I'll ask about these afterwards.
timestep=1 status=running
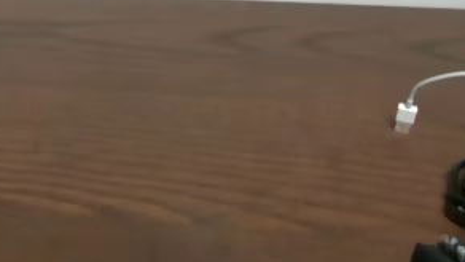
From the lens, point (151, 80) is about 45.5 centimetres away.
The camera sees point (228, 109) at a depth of 42.7 centimetres.
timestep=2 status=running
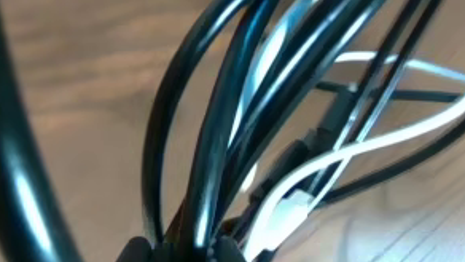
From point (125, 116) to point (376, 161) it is 30.2 centimetres.
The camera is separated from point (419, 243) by 58.0 centimetres.
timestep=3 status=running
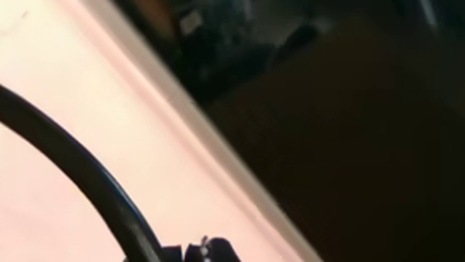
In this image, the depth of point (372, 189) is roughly 90.0 centimetres.
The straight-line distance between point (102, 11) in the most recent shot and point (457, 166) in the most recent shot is 69.8 centimetres.
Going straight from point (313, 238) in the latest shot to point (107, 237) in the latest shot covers 39.3 centimetres.
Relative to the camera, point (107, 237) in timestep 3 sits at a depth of 64.3 centimetres.
